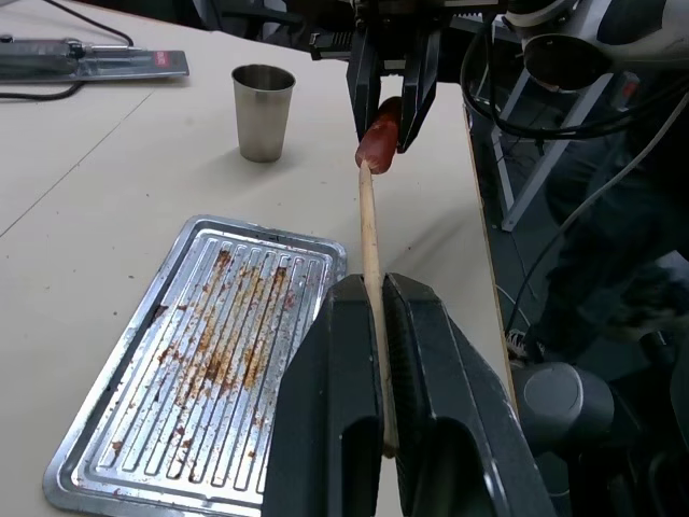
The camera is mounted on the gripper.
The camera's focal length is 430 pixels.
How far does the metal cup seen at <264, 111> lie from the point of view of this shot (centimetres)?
Close to 41.2 cm.
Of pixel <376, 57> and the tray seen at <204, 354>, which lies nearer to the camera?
Pixel <376, 57>, I think.
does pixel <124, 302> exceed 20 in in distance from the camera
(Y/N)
N
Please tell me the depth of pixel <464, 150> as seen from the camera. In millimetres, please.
I'd say 561 mm.
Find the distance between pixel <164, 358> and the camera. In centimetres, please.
Estimated at 28.0 cm.
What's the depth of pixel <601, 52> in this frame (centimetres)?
29.3 cm or so.
